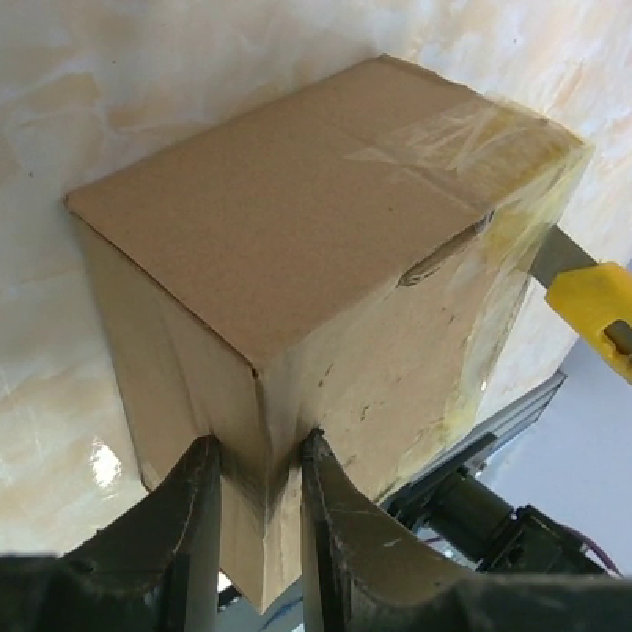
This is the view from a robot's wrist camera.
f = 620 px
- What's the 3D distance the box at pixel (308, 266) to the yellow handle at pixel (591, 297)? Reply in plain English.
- That's roughly 9 centimetres.
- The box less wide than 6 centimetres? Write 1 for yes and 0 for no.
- 0
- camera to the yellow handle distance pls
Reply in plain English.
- It's 16 centimetres away.
